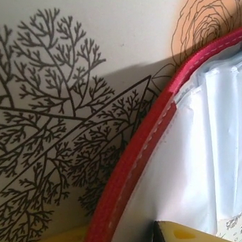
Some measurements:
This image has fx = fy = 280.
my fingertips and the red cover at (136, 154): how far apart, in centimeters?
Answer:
About 3.7 cm.
